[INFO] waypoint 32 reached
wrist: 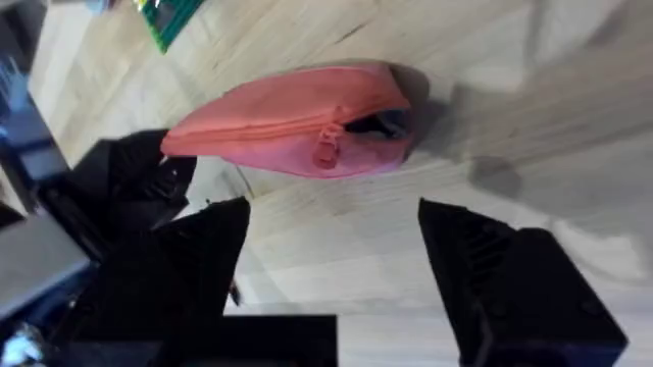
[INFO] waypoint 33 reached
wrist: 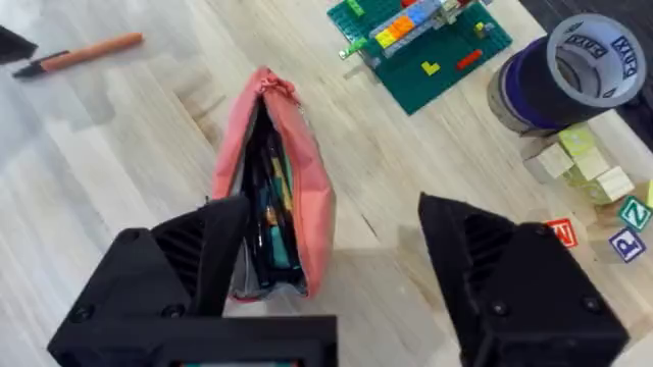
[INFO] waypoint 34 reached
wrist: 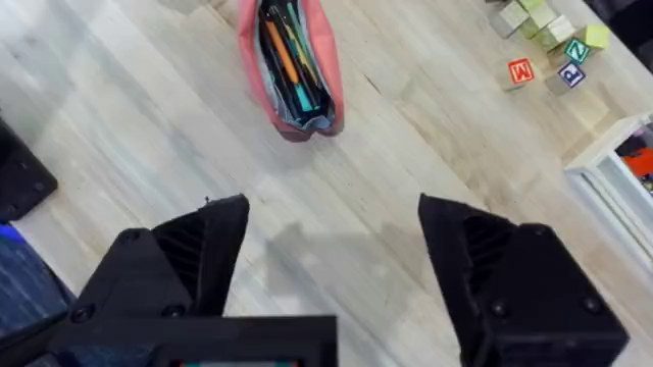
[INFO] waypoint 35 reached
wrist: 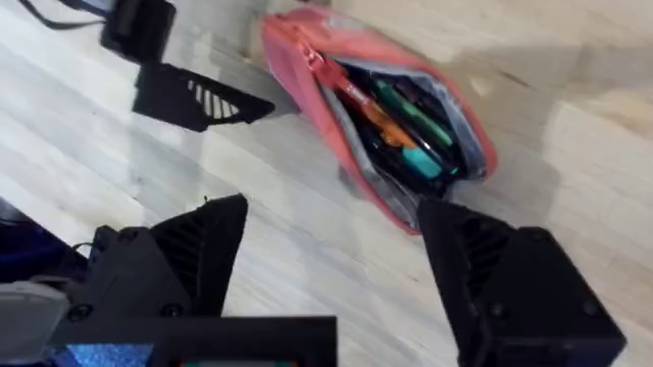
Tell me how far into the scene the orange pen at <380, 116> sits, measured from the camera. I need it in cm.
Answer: 30.4
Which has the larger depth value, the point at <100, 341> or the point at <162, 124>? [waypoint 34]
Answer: point at <162, 124>
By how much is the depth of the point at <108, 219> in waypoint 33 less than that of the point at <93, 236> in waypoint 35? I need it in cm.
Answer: 12.3
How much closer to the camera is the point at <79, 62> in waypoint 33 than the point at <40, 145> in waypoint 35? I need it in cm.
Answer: 8.7
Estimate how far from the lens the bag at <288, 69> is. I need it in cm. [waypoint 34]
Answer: 44.8
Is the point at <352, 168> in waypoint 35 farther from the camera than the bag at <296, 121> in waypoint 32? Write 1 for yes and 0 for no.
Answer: 1
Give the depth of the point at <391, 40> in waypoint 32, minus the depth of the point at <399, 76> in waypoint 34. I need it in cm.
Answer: -23.7
